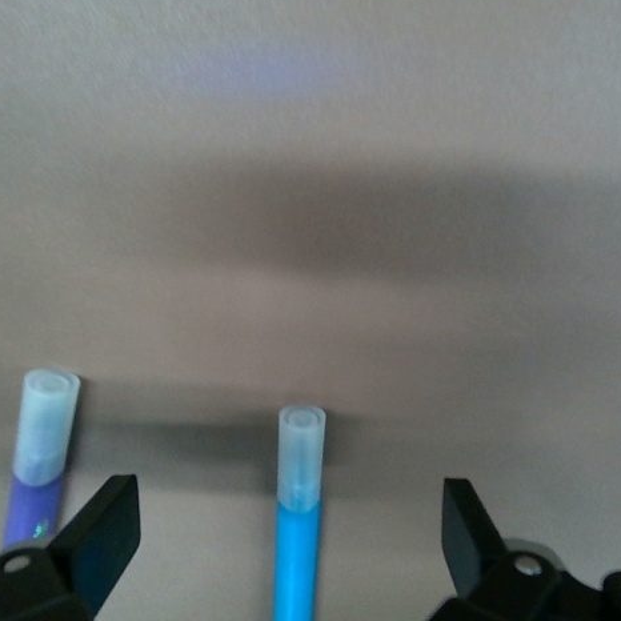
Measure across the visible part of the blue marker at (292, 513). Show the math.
True size: about 1.6 cm
Endpoints: (276, 513), (320, 514)
Apparent size = sqrt((320 - 276)^2 + (514 - 513)^2) = 44 px
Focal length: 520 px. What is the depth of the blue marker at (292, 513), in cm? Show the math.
Depth = focal length * true size / apparent size = 520 * 1.6 / 44 = 18.9 cm
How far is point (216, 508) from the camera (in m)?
0.189
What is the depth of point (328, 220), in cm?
15.2
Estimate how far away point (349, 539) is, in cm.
20.0
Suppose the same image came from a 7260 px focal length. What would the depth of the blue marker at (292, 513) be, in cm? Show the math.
Depth = focal length * true size / apparent size = 7260 * 1.6 / 44 = 264.0 cm
